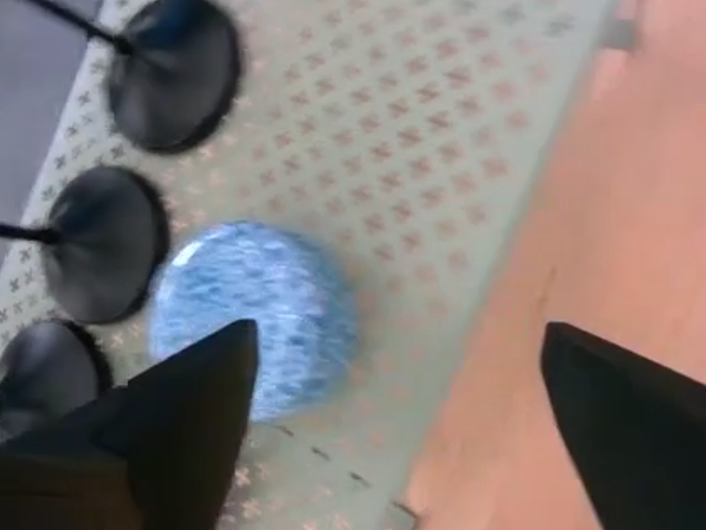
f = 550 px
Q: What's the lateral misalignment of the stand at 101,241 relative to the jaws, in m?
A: Left by 0.109 meters
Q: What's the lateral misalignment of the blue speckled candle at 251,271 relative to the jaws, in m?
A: Left by 0.039 meters
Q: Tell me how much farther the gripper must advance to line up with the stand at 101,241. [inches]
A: 4.2 inches
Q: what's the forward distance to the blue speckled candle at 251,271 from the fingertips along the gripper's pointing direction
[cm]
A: 5.3 centimeters
